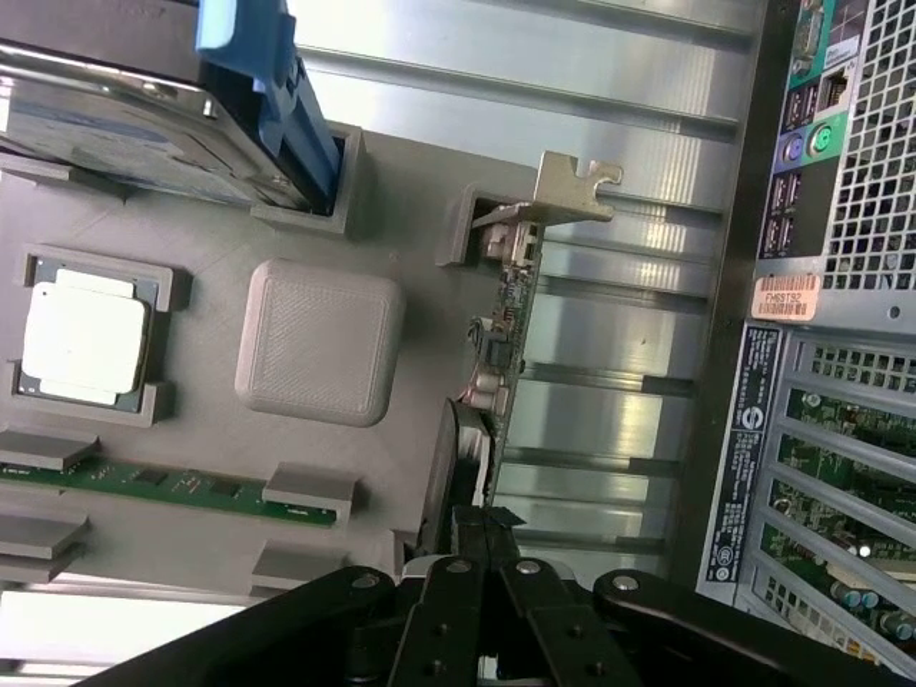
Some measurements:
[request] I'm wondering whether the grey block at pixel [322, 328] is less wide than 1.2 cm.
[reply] No
